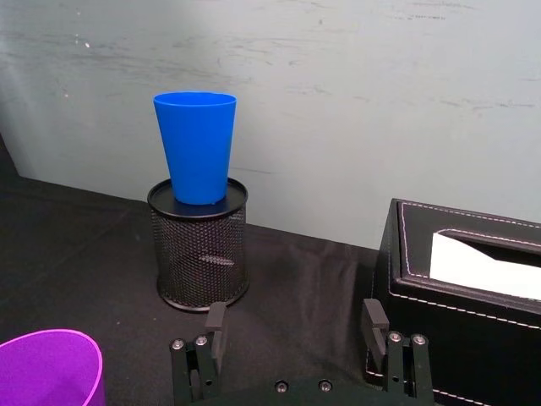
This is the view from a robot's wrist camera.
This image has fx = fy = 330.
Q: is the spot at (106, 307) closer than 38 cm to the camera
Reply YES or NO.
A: YES
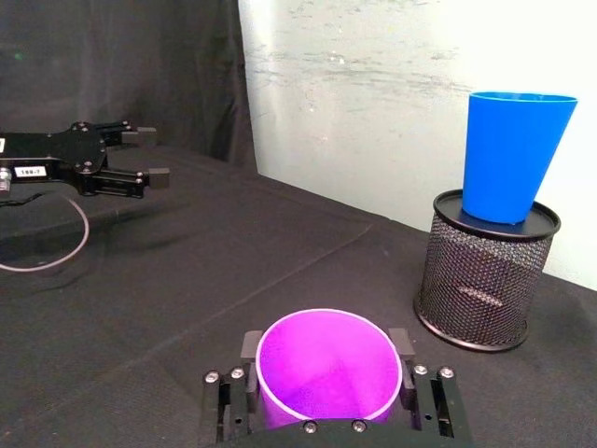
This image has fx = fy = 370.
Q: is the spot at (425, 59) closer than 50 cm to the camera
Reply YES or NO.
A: NO
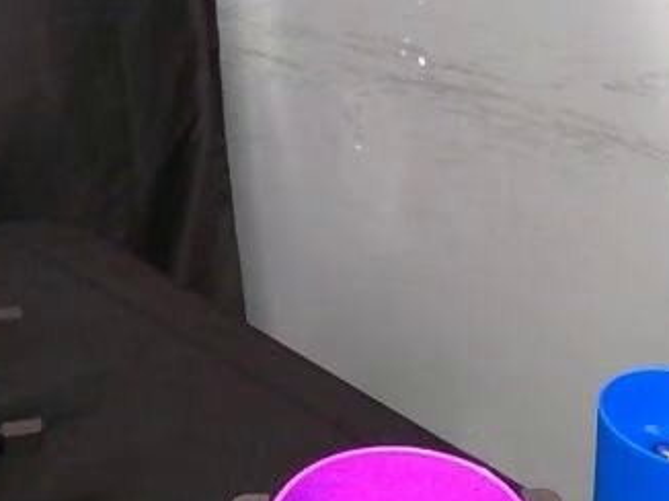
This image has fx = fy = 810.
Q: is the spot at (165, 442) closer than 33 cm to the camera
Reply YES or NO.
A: NO
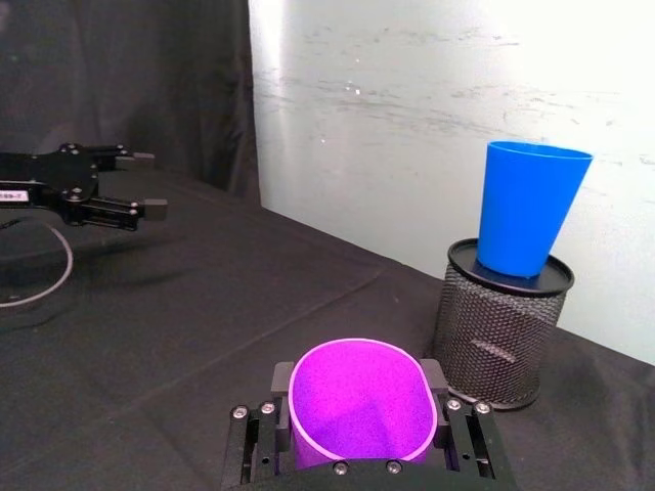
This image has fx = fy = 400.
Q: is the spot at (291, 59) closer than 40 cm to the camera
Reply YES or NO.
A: NO
